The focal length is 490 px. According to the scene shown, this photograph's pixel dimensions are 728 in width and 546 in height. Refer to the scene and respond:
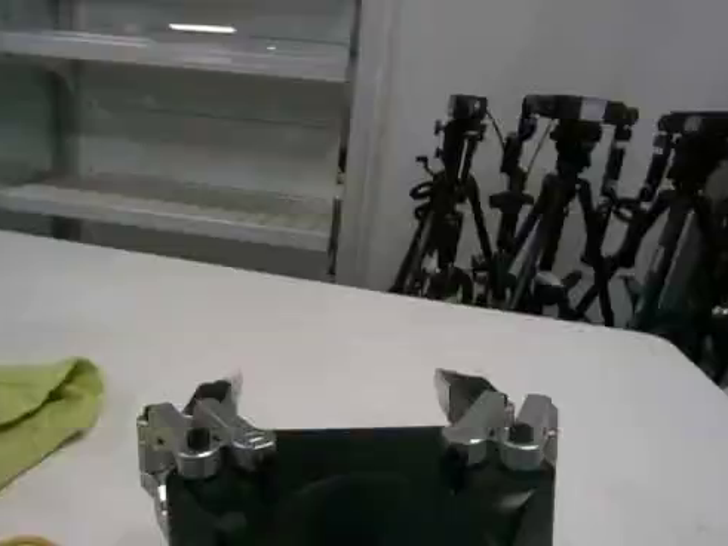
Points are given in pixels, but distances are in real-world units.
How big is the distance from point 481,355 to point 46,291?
476 millimetres

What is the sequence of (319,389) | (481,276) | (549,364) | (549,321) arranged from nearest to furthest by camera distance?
(319,389)
(549,364)
(549,321)
(481,276)

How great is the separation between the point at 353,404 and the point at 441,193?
0.839 m

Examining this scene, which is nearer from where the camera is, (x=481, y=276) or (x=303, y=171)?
(x=481, y=276)

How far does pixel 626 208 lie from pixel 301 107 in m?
0.920

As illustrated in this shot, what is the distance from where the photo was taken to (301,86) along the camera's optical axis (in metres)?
1.386

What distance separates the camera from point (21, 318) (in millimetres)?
462

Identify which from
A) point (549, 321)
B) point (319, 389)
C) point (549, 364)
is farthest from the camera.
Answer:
point (549, 321)

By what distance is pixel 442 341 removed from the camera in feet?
1.715

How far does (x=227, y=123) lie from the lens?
1.435 metres

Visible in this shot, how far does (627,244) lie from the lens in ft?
4.397

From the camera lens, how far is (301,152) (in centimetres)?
143.6

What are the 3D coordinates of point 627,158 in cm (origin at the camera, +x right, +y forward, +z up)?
(79.8, 154.2, 34.8)

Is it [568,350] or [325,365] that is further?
[568,350]

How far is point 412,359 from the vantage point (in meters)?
0.481

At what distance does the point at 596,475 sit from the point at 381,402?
16.4 cm

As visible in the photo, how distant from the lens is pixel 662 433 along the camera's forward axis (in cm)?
41.8

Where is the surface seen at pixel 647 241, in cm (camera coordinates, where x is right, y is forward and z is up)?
(79.6, 143.2, 8.9)

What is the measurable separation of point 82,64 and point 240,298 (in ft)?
4.231

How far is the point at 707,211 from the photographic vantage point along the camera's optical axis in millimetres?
1176

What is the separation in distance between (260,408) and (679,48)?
5.432ft

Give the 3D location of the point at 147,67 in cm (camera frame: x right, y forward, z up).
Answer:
(-63.9, 141.2, 60.5)

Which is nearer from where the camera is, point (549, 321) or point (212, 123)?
point (549, 321)
